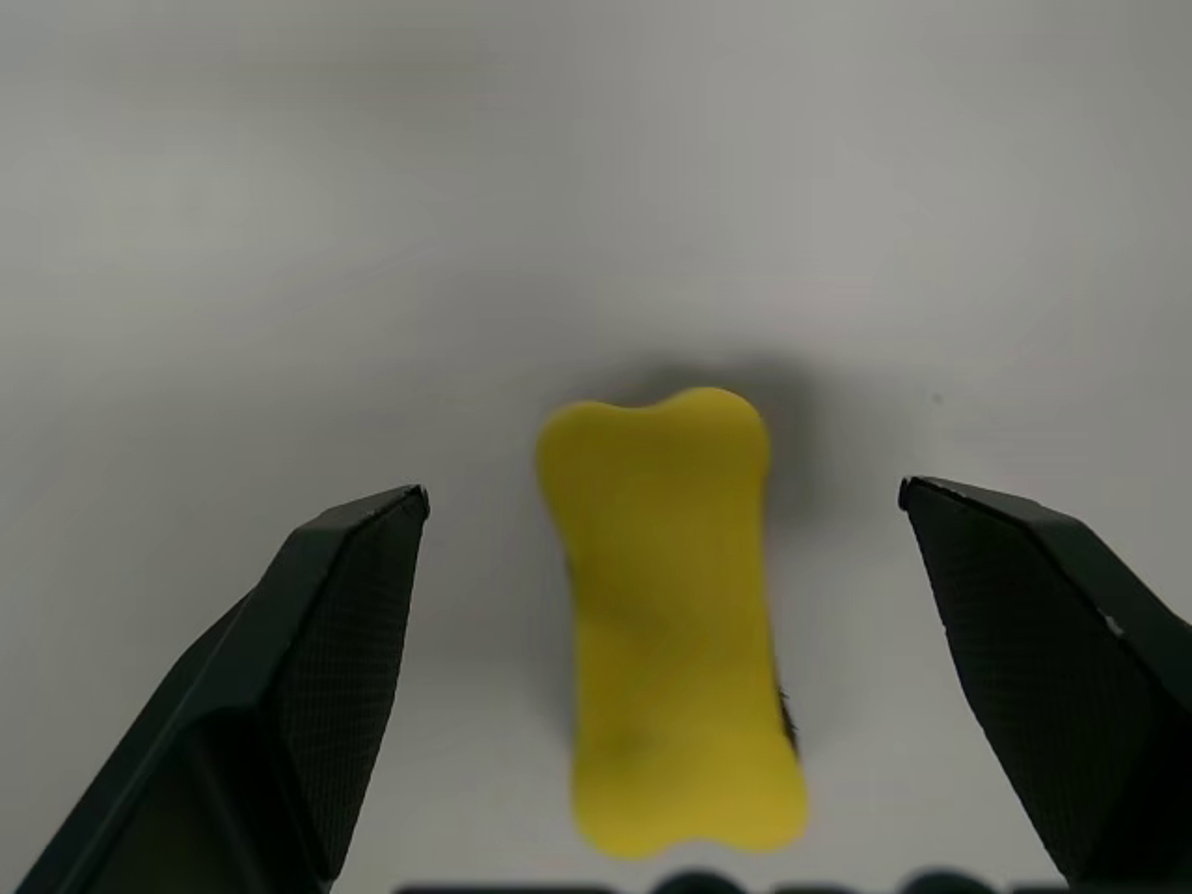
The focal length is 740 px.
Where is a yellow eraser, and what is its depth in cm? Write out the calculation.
Pixel: (684, 753)
Endpoints: (647, 407), (694, 838)
Size in the image = sqrt((694 - 647)^2 + (838 - 407)^2) = 434 px
Actual size: about 6.8 cm
Distance from the camera = focal length * actual size / size in the image = 740 * 6.8 / 434 = 11.6 cm
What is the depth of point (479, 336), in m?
0.131
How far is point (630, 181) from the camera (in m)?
0.127
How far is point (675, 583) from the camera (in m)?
0.114
